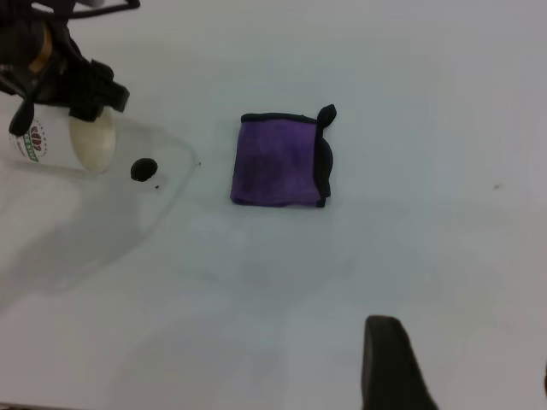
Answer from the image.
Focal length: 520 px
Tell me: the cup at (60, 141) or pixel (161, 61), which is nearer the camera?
The cup at (60, 141).
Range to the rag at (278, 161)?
58.6 cm.
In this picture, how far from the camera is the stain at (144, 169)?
61.0 cm.
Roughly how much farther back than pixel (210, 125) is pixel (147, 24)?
11.0 cm.
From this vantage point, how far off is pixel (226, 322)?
50.4 cm.
